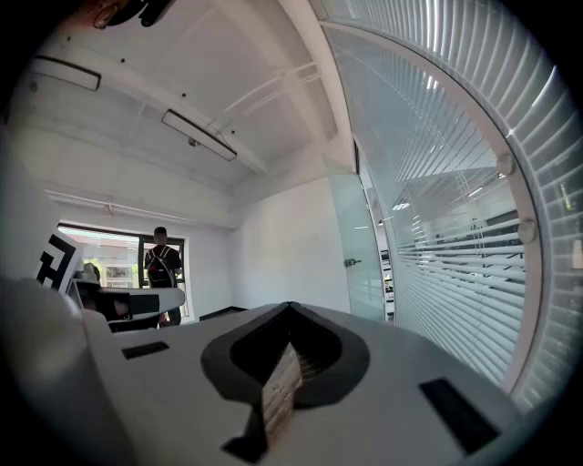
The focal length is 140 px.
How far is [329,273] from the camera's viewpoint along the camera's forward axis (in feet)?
7.081

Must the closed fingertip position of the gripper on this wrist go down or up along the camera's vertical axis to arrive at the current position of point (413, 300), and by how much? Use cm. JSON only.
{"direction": "down", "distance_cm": 33.9}

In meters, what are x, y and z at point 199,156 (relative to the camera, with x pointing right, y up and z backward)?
(-1.792, 1.544, -2.193)

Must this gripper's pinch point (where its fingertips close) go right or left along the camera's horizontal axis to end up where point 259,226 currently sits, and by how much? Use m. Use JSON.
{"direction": "left", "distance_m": 0.674}

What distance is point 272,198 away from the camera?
2.791 metres

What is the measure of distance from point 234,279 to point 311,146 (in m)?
3.511

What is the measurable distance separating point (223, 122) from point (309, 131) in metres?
1.582

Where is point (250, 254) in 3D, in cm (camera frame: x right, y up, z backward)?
(-89.8, -43.8, -291.2)

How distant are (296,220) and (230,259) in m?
1.921

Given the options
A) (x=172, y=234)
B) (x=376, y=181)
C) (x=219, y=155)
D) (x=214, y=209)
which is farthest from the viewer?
(x=214, y=209)

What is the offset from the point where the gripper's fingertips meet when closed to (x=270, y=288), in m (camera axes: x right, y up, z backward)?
(-0.412, -1.036, -2.503)

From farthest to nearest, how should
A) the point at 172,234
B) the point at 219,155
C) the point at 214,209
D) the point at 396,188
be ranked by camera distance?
the point at 214,209 > the point at 172,234 > the point at 219,155 > the point at 396,188

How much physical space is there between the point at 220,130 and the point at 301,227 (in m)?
2.122

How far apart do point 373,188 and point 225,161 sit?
9.278 ft

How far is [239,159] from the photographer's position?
7.832 ft

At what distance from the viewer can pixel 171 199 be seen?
83.28 inches

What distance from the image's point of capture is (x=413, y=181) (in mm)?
451

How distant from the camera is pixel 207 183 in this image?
285.3 centimetres

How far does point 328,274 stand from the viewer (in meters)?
2.161

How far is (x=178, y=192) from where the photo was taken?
2259 millimetres

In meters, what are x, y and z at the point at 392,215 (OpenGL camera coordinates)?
(0.723, 0.138, -0.850)

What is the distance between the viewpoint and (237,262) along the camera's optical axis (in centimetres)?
306.3

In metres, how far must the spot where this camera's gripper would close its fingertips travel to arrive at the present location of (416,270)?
0.830

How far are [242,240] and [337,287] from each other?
221.2 cm

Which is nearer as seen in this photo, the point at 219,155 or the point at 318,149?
the point at 219,155

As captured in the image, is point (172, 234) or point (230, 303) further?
point (230, 303)

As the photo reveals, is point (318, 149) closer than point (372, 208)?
No
